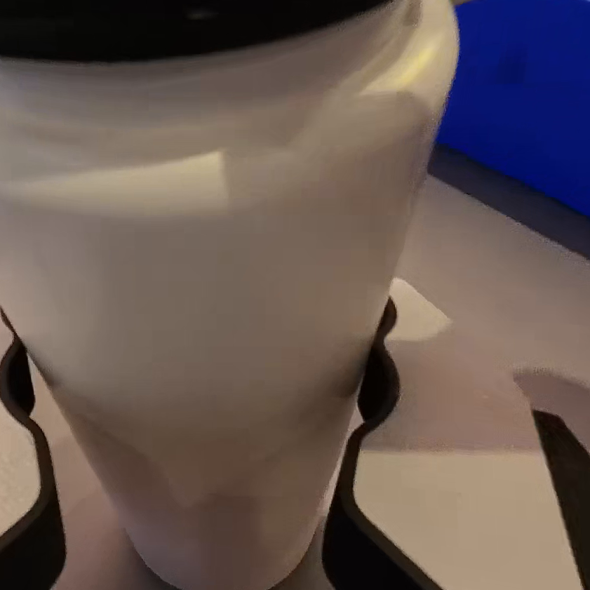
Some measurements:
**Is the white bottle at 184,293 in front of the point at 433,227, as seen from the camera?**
Yes

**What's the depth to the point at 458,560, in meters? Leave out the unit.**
0.070

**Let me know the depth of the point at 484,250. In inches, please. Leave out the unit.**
12.1

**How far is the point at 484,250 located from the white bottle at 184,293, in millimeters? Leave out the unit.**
267

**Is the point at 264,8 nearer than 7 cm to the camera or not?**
Yes

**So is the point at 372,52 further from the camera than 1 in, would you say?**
Yes

